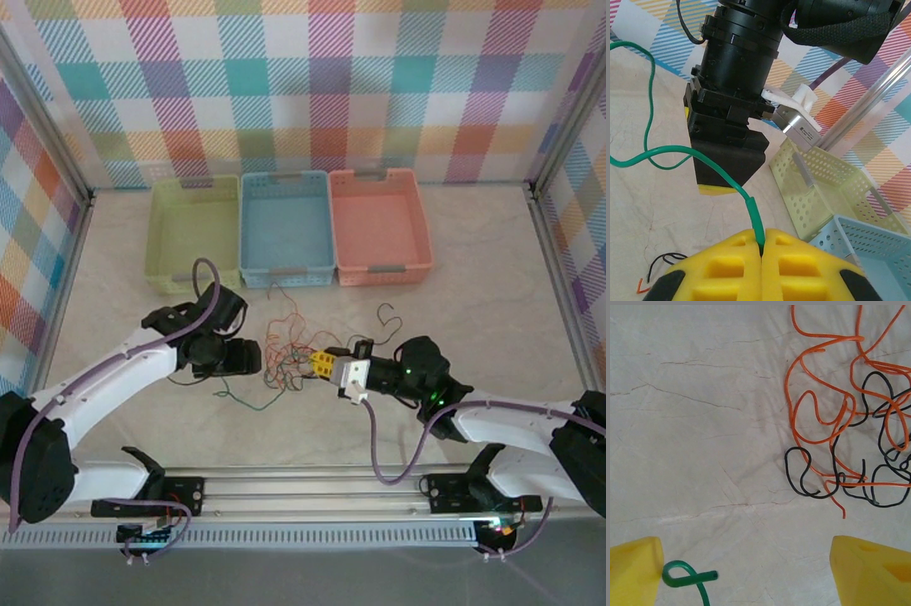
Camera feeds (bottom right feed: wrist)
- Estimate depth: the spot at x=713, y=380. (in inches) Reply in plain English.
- The distance between the lens and the spot at x=713, y=380 is 6.0 in.
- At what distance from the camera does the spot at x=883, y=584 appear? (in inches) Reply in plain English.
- From the viewpoint of this photo, the spot at x=883, y=584 is 2.5 in away.
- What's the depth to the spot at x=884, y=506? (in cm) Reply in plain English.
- The spot at x=884, y=506 lies at roughly 19.3 cm from the camera.
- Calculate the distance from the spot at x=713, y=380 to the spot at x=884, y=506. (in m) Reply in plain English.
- The segment joining the spot at x=713, y=380 and the spot at x=884, y=506 has a length of 0.156 m.
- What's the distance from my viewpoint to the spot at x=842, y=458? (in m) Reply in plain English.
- The spot at x=842, y=458 lies at roughly 0.190 m from the camera.
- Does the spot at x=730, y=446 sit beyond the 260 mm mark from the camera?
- no
